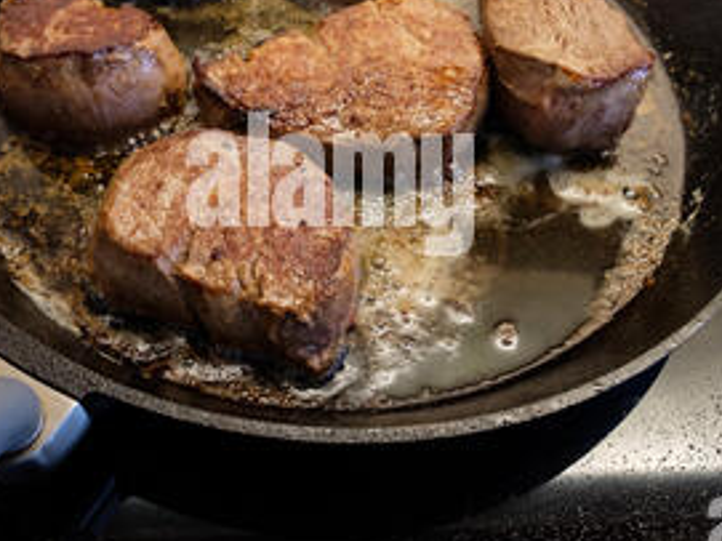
Operator: depth of the seared steak at pixel (358, 75)
Robot: roughly 41.4 centimeters
Operator: Please report how much more distance separates the camera from point (520, 27) than from point (582, 510).
Robot: roughly 6.3 centimeters
Operator: Compute the depth of point (217, 521) in camera coordinates.
Robot: roughly 35.3 centimeters
Operator: What's the range from the camera to point (361, 387)?
Robot: roughly 36.8 centimeters
